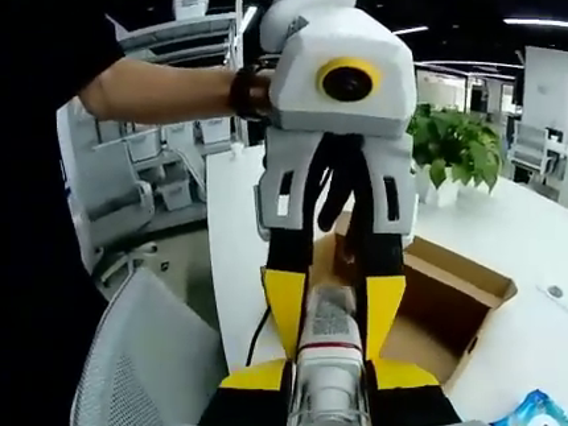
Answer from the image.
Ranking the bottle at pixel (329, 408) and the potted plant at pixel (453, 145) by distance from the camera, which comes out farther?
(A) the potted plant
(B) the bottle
A
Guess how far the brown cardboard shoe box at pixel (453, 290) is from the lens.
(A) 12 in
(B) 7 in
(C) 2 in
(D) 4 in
A
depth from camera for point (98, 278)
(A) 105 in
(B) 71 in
B
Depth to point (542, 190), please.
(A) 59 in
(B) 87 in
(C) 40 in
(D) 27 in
B
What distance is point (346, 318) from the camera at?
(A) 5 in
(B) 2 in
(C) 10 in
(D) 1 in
A
